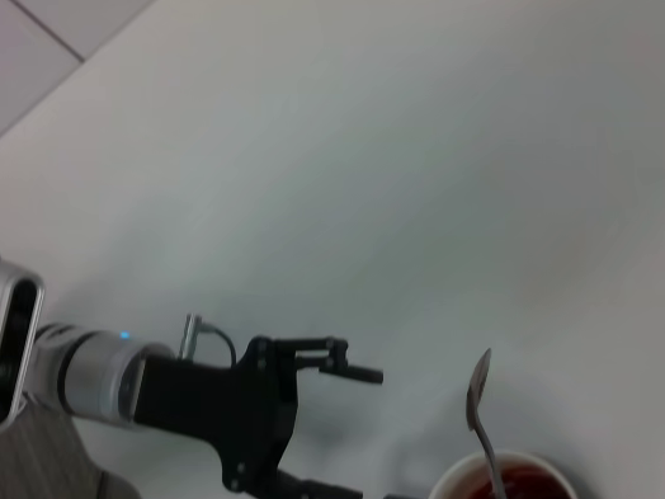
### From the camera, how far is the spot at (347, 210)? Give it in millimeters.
Somewhere near 587 mm.

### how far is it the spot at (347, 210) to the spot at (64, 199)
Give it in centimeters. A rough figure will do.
30 cm or so.

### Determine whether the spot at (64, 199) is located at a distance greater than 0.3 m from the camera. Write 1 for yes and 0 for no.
1

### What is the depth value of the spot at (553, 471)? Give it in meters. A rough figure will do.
Close to 0.40 m.

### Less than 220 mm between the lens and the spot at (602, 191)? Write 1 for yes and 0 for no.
0

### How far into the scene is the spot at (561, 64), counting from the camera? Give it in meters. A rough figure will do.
Somewhere near 0.56 m.

